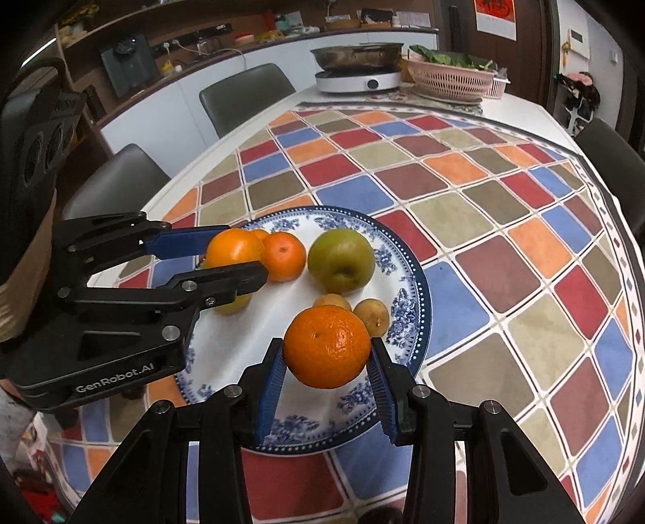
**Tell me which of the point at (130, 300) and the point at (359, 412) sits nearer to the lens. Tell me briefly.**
That would be the point at (130, 300).

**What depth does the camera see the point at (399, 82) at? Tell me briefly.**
The camera is 49.8 centimetres from the point at (399, 82).

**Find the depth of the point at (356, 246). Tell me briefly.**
16.5 centimetres or so.

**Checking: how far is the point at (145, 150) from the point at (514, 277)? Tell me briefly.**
About 111.9 centimetres, straight-line.

